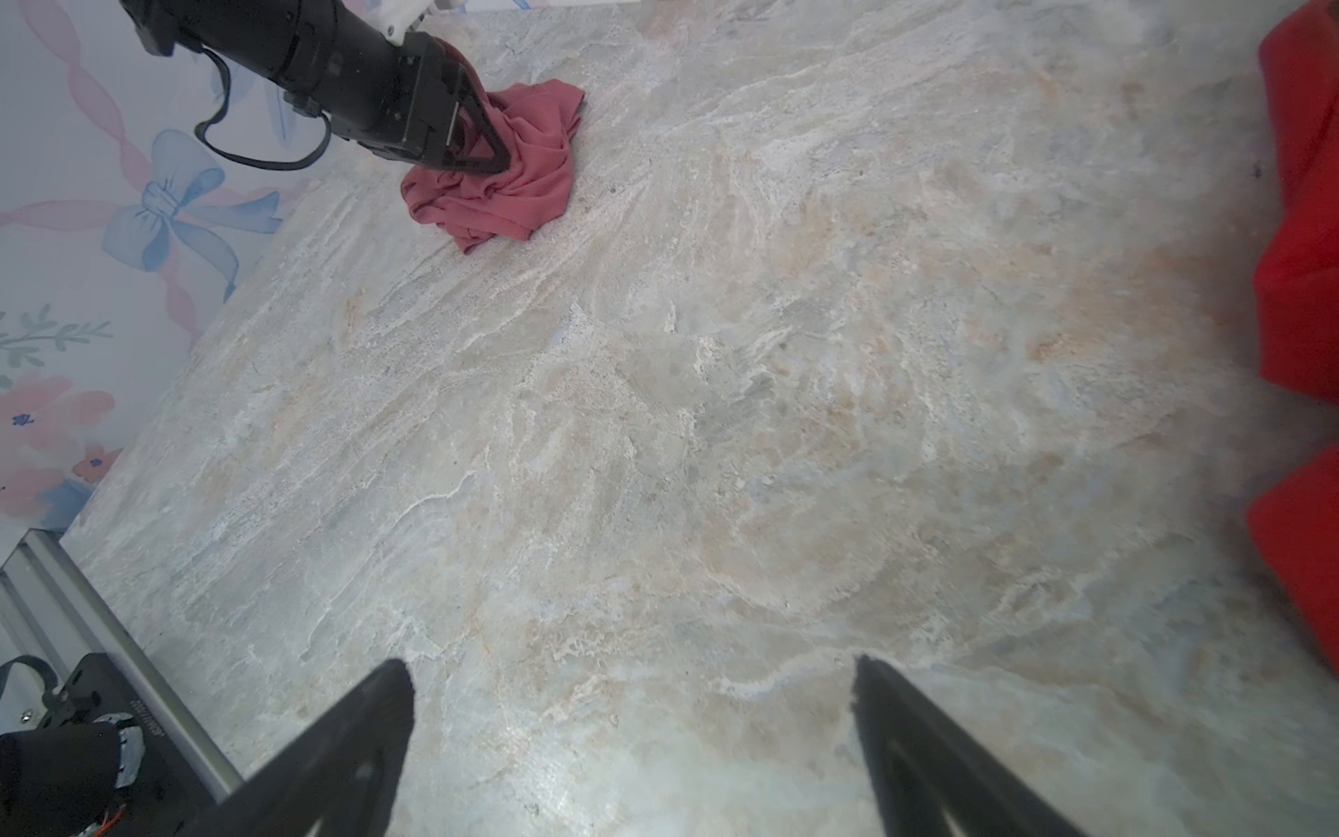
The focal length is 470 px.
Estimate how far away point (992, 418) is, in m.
0.249
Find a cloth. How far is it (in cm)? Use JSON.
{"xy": [481, 207], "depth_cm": 39.3}
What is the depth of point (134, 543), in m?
0.422
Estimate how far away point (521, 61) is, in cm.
50.9
